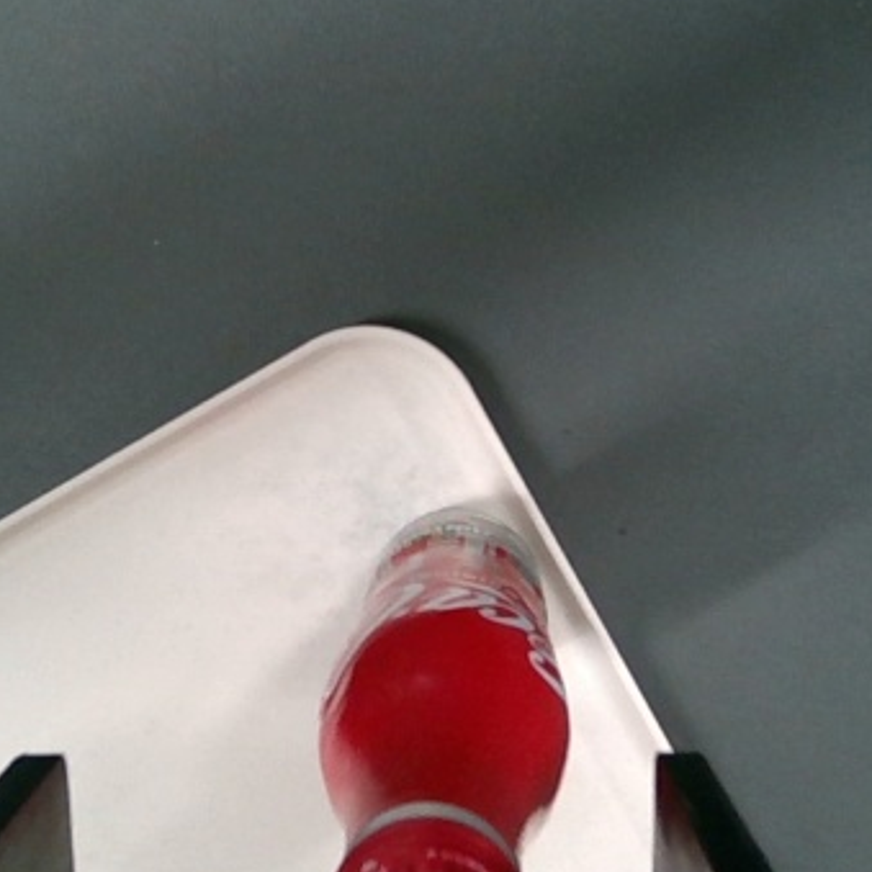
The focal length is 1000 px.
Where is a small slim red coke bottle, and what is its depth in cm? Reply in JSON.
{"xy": [446, 821], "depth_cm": 14.4}
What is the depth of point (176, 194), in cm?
29.5
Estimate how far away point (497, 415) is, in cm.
29.9
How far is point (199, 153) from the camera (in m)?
0.29
